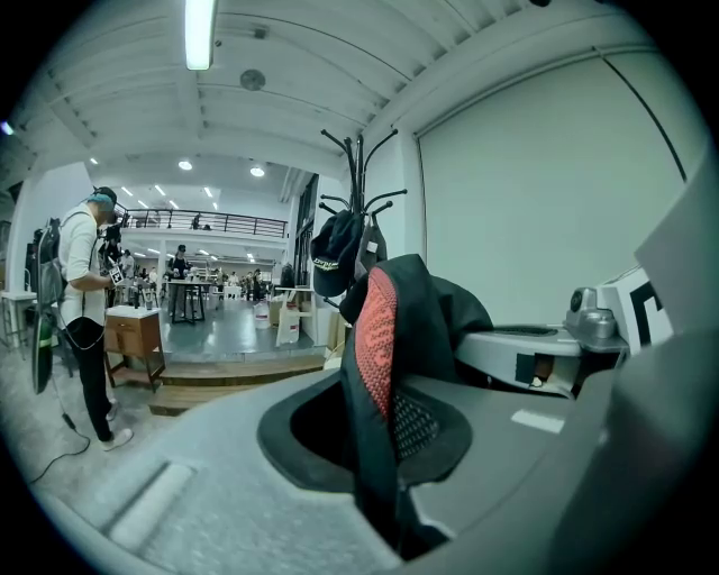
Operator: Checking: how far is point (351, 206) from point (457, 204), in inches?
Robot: 35.7
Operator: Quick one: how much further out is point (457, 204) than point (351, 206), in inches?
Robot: 18.3
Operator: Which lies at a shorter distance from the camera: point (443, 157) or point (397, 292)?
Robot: point (397, 292)
